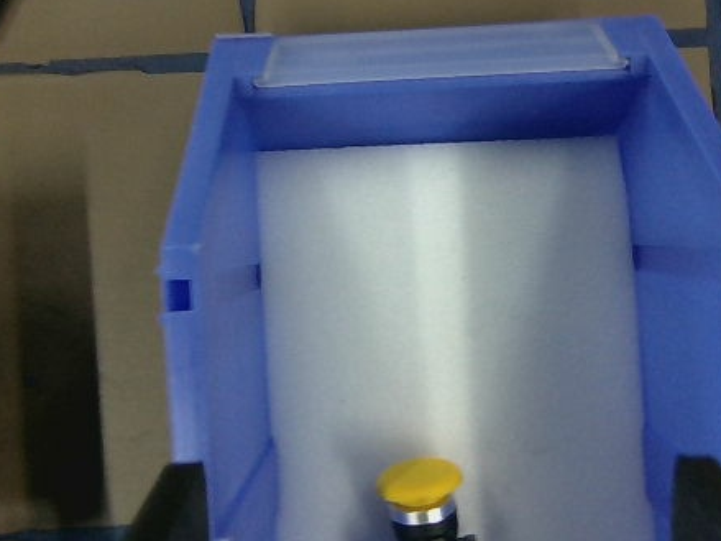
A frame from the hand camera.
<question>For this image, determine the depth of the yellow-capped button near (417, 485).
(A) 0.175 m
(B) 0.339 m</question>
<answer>B</answer>
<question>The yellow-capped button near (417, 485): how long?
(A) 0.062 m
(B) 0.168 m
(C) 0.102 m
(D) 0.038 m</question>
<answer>D</answer>
